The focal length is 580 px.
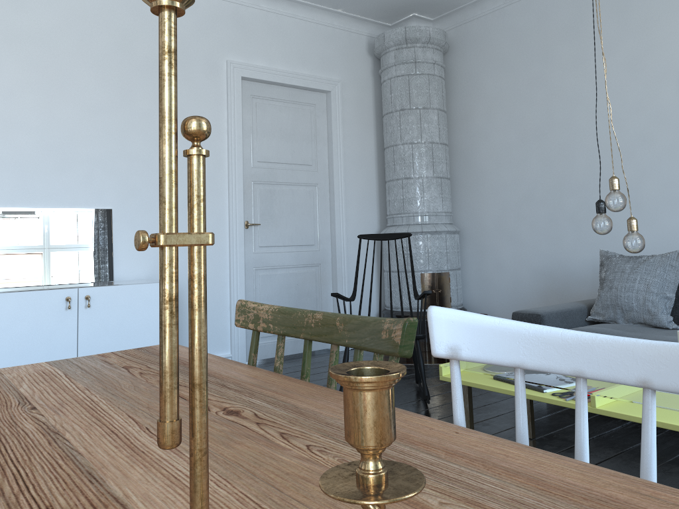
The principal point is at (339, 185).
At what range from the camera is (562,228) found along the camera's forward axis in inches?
183

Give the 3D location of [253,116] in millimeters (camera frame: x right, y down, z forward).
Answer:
(-731, -578, 4968)

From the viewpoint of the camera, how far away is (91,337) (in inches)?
135

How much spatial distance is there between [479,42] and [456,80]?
417 mm

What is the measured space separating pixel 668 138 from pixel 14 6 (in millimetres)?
4521

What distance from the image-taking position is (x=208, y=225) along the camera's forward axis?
455 cm

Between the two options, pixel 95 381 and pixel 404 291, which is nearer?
pixel 95 381

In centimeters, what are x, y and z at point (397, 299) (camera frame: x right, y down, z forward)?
(51, 101, 516)

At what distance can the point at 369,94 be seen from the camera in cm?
572

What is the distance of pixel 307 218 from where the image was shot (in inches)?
204

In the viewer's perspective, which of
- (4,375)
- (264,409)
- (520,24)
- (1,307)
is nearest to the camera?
(264,409)

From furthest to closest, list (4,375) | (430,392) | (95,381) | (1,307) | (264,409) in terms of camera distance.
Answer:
(430,392)
(1,307)
(4,375)
(95,381)
(264,409)

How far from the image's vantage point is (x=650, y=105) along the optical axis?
4.14 meters

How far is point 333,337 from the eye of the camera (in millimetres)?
952

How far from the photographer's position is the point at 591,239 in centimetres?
445

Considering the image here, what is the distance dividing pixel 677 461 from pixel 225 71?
154 inches

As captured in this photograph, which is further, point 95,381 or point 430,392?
point 430,392

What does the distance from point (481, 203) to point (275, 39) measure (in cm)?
235

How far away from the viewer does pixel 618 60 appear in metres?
4.34

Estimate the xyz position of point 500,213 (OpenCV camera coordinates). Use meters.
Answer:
(1.42, 0.25, 5.14)

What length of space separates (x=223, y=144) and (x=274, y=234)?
88 centimetres

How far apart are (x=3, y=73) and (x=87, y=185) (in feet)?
2.89

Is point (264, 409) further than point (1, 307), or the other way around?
point (1, 307)
